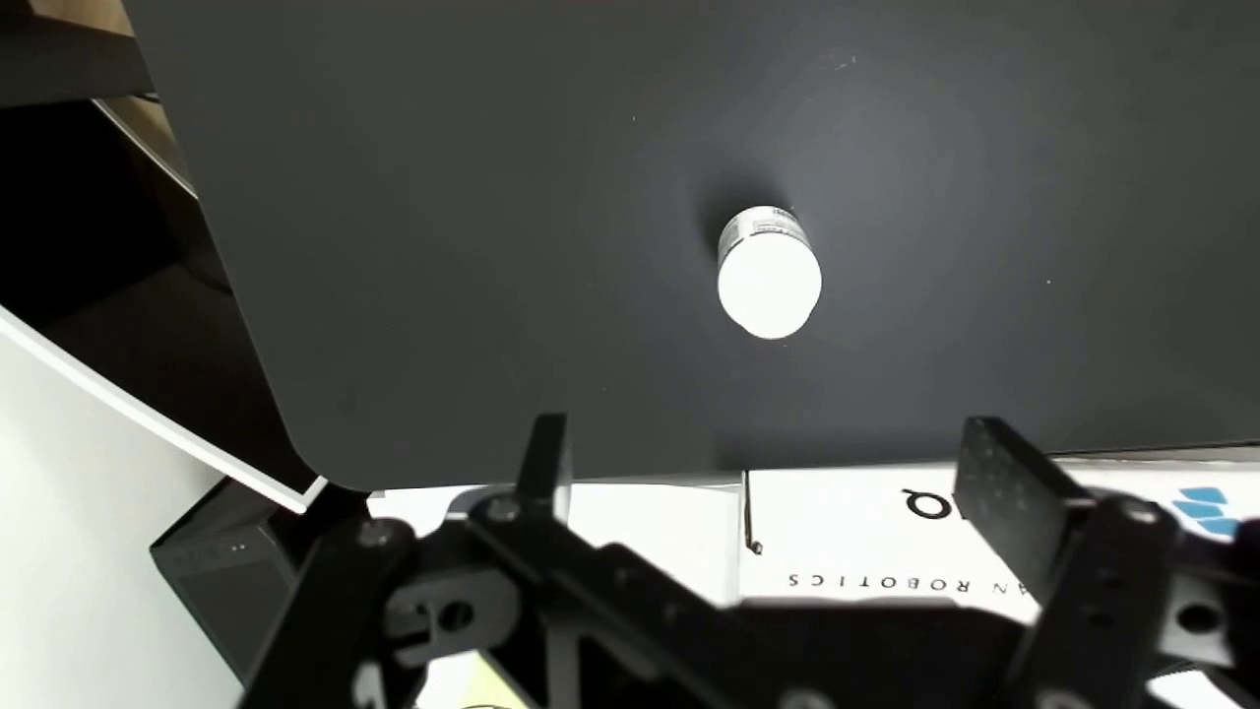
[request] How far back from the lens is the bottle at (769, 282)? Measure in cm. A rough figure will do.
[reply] The camera is separated from the bottle at (769, 282) by 38cm.
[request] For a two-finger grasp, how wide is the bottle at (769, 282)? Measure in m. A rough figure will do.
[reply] The bottle at (769, 282) is roughly 0.05m across.
